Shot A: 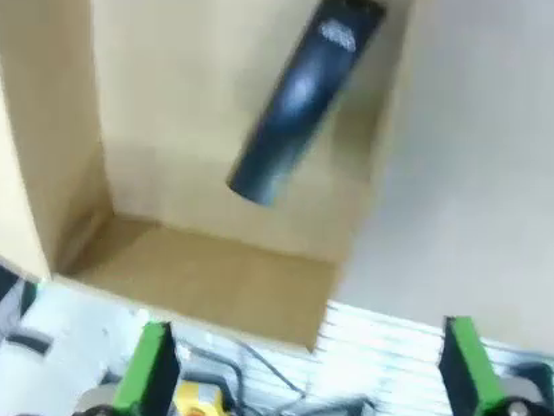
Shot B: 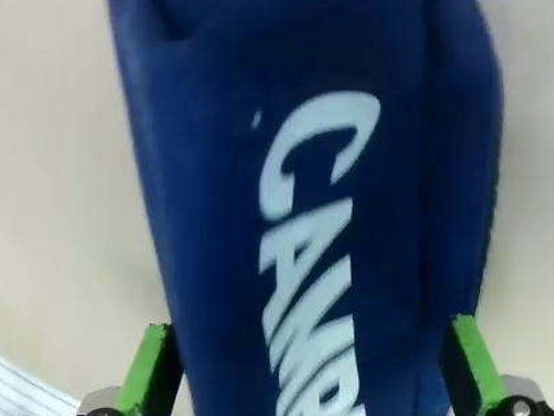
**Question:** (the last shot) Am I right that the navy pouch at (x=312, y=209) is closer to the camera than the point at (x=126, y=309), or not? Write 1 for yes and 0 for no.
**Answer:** 1

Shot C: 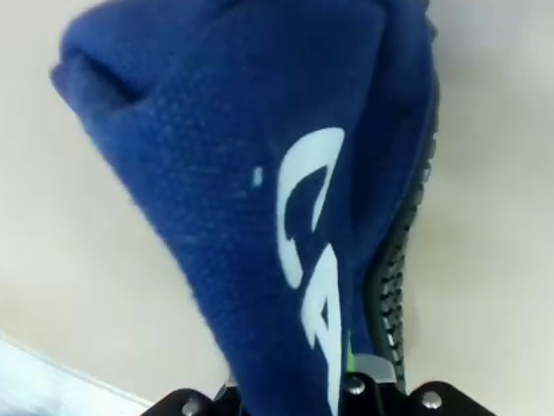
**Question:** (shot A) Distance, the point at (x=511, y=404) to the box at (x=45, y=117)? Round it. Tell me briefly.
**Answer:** Just about 26 cm.

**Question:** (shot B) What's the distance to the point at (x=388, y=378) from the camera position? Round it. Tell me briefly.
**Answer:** 14 cm or so.

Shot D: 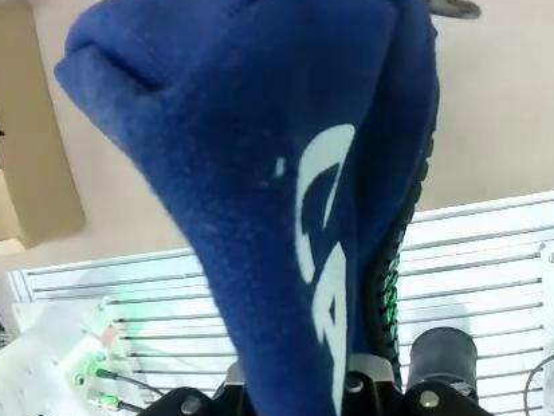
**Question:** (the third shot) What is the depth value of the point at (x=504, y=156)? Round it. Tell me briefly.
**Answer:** 15 cm.

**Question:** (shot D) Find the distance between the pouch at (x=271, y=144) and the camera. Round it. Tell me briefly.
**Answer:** Close to 6 cm.

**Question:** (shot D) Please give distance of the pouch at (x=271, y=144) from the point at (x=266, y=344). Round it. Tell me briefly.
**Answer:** Just about 3 cm.

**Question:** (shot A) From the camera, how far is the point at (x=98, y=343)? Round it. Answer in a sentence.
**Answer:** That's 48 cm.

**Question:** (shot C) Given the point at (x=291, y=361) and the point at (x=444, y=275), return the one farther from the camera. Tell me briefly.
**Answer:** The point at (x=444, y=275).

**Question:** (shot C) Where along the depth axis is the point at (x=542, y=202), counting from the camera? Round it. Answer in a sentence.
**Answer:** That's 16 cm.

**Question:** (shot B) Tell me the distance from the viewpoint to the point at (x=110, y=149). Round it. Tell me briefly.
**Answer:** Around 16 cm.

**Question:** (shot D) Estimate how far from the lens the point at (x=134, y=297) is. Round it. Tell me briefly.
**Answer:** Around 66 cm.

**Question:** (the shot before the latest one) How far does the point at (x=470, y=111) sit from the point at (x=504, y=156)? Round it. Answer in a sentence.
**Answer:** The distance is about 2 cm.

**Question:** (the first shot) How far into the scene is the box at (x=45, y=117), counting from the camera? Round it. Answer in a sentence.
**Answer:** It's about 25 cm away.

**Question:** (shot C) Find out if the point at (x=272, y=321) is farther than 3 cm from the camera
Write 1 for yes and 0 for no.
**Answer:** 1

